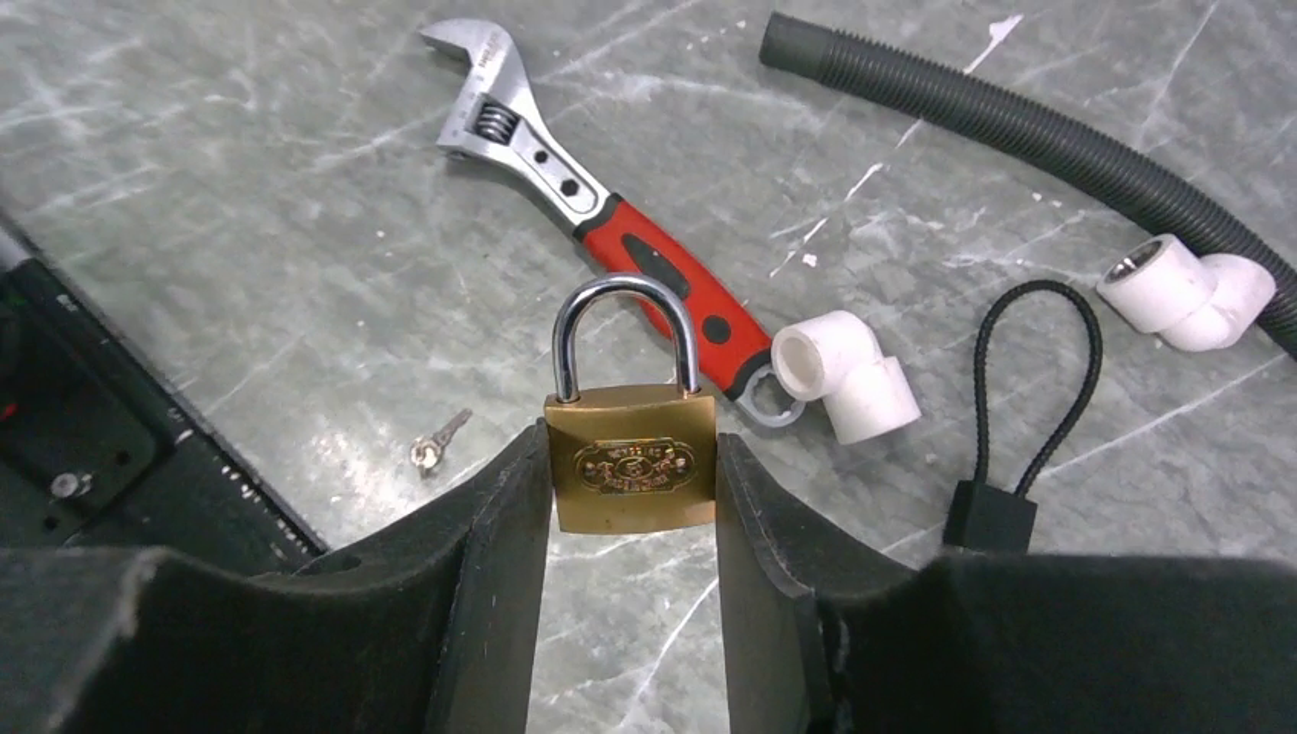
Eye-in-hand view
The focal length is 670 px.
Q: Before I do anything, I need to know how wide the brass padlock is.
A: 1.4 inches
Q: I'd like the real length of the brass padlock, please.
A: 2.2 inches
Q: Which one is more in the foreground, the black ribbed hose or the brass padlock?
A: the brass padlock
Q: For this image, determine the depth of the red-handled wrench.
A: 12.4 inches
